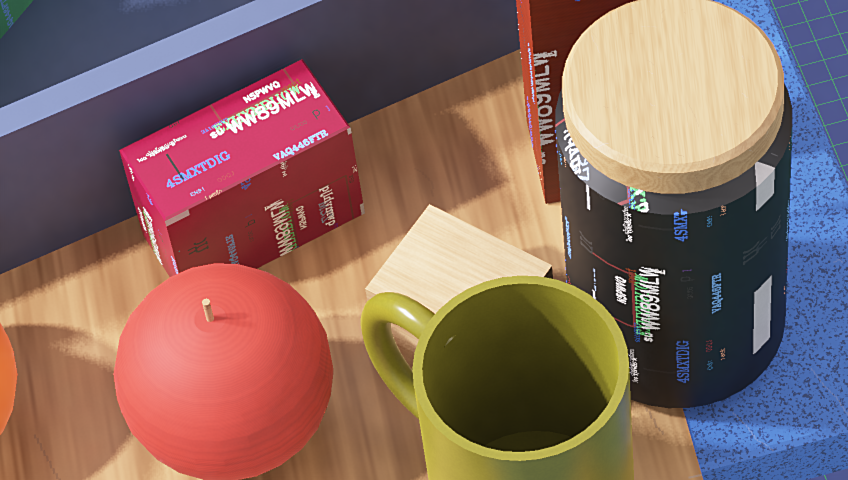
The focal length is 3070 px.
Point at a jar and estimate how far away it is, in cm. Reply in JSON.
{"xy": [679, 192], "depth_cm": 93.9}
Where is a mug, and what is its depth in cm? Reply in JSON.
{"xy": [510, 381], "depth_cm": 101.4}
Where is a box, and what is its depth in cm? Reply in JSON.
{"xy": [246, 175], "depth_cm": 104.9}
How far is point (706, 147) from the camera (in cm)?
93.2
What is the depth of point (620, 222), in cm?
95.5
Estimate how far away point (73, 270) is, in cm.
109.8
